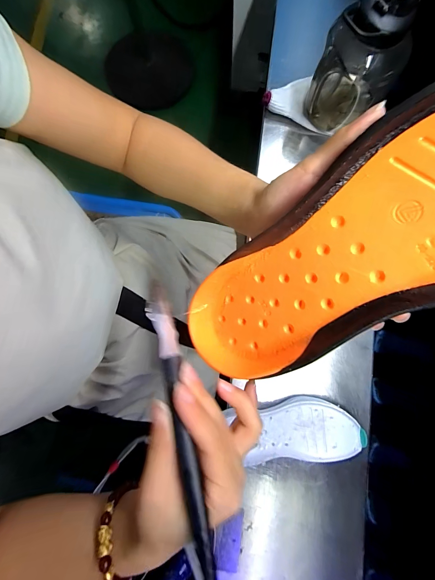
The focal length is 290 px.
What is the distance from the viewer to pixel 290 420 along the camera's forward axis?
1.525 ft

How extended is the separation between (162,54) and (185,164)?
154.6 centimetres

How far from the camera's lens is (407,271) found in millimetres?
167

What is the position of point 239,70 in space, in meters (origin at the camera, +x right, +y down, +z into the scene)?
(0.084, -0.836, 1.032)

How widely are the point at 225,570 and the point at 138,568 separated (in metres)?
0.346

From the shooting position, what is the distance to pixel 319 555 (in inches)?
17.79

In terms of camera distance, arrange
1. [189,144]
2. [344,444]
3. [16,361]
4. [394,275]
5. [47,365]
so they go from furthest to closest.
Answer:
1. [344,444]
2. [189,144]
3. [47,365]
4. [16,361]
5. [394,275]

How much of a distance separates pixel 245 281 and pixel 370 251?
9.5 centimetres

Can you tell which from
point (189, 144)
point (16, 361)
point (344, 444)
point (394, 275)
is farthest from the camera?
point (344, 444)

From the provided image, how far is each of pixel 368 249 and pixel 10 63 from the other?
25.5 centimetres

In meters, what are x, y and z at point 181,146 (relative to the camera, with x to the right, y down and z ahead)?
(-0.034, -0.141, 0.273)

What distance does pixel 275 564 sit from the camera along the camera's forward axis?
0.459 metres

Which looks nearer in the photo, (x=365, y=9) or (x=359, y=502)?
(x=365, y=9)

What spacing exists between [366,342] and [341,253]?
1.200 ft

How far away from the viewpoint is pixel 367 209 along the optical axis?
173 mm

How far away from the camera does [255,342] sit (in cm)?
24.1

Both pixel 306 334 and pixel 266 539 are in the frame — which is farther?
pixel 266 539

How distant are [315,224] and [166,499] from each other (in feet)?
0.642

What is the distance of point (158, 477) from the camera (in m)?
0.187

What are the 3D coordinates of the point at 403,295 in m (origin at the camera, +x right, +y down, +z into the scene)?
(0.112, 0.003, 0.168)

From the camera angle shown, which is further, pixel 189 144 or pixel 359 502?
pixel 359 502

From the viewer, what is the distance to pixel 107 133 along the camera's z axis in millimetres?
260

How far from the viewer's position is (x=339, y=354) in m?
0.491
